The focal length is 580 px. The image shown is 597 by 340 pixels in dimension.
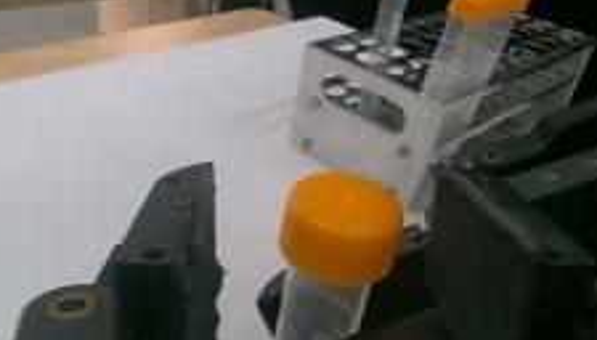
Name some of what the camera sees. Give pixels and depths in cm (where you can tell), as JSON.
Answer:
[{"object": "orange screw cap", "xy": [340, 229], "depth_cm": 9.9}, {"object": "clear plastic centrifuge tube", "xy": [322, 309]}]

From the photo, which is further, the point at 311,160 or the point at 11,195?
the point at 311,160

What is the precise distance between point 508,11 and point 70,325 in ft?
1.035

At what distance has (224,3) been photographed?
64.01 inches

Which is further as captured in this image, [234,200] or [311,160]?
[311,160]

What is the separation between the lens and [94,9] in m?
2.481

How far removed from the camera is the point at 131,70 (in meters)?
0.472

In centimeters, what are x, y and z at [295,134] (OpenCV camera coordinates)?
(-0.2, -2.4, 40.3)

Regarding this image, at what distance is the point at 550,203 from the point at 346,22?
1.367m

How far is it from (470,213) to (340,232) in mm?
21

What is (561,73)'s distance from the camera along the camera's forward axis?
45.3cm

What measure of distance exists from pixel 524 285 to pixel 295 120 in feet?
1.080

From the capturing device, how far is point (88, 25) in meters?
2.339

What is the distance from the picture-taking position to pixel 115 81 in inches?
17.78

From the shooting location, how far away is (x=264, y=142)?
1.336ft

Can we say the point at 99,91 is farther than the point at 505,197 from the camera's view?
Yes

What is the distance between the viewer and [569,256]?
0.074m

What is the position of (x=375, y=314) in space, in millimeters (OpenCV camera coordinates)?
(19, 36, 142)
